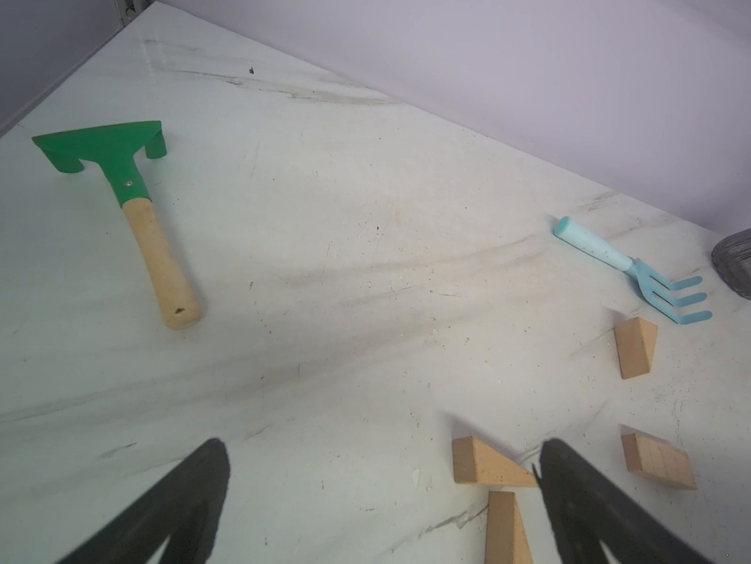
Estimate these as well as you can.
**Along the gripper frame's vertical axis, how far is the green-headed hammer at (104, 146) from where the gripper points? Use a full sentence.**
The gripper's vertical error to the green-headed hammer at (104, 146), expressed in its own frame, is 6.5cm up.

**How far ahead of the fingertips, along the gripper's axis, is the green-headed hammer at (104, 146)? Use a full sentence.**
In the pointing direction, the distance still to close between the jaws and the green-headed hammer at (104, 146) is 17.4cm.

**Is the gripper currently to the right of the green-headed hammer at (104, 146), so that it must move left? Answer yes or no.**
Yes

